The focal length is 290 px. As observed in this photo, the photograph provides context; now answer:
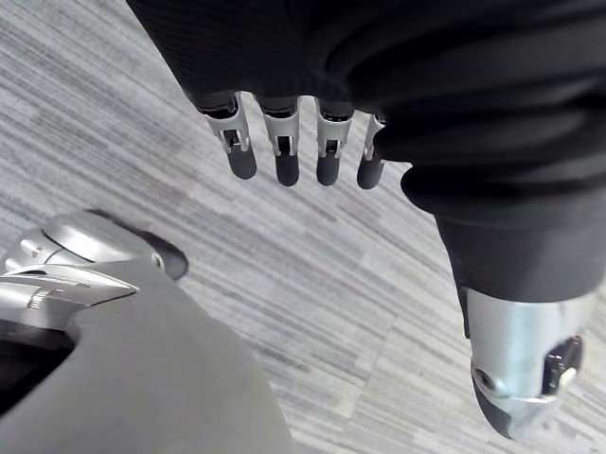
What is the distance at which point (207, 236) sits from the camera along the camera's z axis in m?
0.51

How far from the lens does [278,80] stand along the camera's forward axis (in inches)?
3.33

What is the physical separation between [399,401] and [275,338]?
0.34 meters

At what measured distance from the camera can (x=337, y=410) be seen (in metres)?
0.60

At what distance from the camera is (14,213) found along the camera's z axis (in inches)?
16.41

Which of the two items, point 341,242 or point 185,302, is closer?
point 185,302

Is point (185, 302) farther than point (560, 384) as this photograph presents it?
Yes

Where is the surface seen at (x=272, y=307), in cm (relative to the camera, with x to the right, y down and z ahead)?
(-7.6, 14.2, 55.2)

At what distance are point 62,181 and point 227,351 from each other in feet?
1.42

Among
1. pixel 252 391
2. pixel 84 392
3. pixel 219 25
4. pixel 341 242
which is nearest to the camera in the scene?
pixel 219 25

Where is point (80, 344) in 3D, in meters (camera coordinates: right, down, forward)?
(-0.121, 0.057, 0.148)

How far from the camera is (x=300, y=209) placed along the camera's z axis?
56.8 cm

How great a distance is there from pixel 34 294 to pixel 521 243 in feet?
0.96

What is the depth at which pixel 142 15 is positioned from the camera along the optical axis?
0.07 meters

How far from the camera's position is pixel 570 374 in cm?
10.5

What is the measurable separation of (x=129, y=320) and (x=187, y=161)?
0.38 metres

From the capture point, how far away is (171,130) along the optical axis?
486 millimetres

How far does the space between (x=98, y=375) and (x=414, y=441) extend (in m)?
0.77

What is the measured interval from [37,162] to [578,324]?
621mm

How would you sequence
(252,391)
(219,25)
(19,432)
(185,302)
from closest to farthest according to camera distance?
(219,25)
(19,432)
(252,391)
(185,302)

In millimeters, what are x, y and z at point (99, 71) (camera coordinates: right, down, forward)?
(-339, -264, 452)

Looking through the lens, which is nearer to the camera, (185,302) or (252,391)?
(252,391)

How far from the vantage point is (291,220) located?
56.2 centimetres
